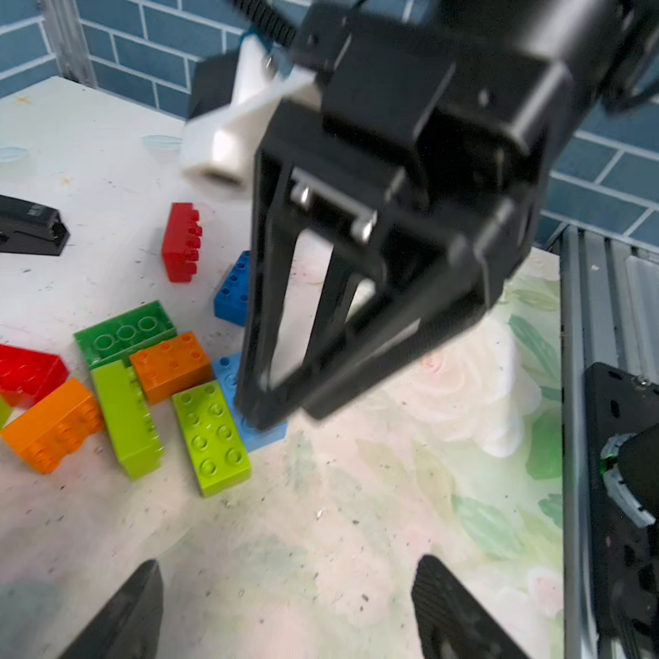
<question>Seen from the camera, which direction should I sweep my arm to get from the green brick at pixel (218, 456) over to the black stapler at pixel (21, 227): left or right?</question>
<answer>left</answer>
<question>Of the black stapler or the green brick at pixel (218, 456), which would a right-moving sweep hit last?</question>
<answer>the green brick</answer>
<question>If the arm reached for the image centre instead of the orange brick at pixel (50, 431), which way would it need to shift to reach the orange brick at pixel (50, 431), right or left?</question>
<answer>left</answer>
